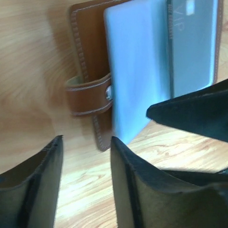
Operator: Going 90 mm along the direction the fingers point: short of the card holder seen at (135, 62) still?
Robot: No
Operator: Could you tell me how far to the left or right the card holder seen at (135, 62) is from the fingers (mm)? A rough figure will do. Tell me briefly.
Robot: It comes to 33 mm to the right.
